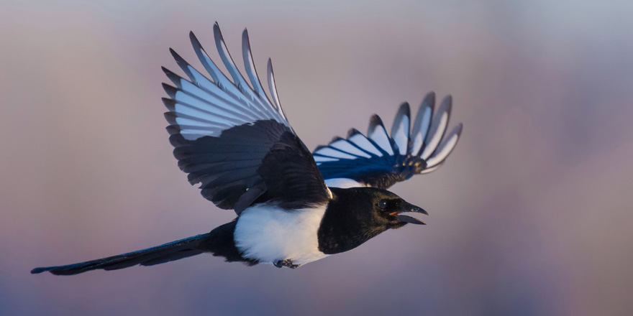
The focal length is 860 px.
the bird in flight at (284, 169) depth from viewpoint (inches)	40
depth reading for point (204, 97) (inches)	39
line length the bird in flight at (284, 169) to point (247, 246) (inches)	5
